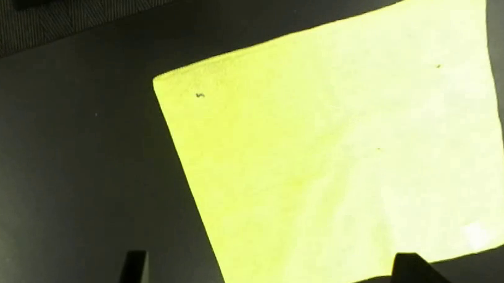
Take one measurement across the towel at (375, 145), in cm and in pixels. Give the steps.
Real size ≈ 36.1 cm
Edge pixels: (195, 201), (498, 108)
Size in pixels = √((498 − 195)² + (201 − 108)²) = 317 px
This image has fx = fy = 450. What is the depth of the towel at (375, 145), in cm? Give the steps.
Distance = focal length × real size / size in pixels = 450 × 36.1 / 317 = 51.2 cm
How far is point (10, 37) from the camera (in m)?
1.222
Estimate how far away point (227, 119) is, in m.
0.513
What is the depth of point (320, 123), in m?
0.517
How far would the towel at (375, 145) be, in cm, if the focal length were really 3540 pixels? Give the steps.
Distance = focal length × real size / size in pixels = 3540 × 36.1 / 317 = 403.1 cm
